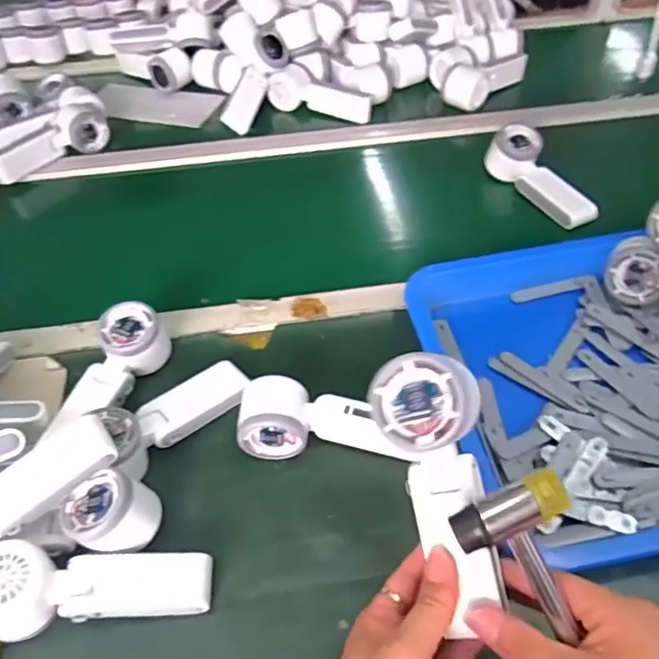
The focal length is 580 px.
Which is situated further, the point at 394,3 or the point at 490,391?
the point at 394,3

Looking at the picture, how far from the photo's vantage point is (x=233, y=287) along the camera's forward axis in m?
1.05

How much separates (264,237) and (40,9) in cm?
75.6

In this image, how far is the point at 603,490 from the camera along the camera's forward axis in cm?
46.2

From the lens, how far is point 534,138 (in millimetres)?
767

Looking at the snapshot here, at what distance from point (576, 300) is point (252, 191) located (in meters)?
0.60

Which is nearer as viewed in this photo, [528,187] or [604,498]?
[604,498]

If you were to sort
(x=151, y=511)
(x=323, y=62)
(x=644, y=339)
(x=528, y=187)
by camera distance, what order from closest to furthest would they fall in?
(x=151, y=511), (x=644, y=339), (x=528, y=187), (x=323, y=62)

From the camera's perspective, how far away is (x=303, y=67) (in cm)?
96.0

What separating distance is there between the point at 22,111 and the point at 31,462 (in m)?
0.68

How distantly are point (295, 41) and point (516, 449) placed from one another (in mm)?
764

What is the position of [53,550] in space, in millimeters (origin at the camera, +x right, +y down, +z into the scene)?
(-214, 172, 443)

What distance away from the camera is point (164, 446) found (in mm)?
505

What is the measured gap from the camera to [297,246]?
3.508ft

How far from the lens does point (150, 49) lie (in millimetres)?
1053

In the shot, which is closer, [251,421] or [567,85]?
[251,421]

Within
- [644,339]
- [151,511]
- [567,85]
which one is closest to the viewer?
[151,511]

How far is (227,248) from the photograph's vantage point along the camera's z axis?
1.03 meters

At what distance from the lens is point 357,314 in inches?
24.73

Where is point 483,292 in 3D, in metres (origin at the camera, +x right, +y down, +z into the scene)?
(0.165, -0.039, 0.629)

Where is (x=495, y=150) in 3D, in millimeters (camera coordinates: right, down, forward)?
(221, -237, 787)

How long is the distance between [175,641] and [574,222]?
0.62 metres

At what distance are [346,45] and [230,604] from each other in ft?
3.08
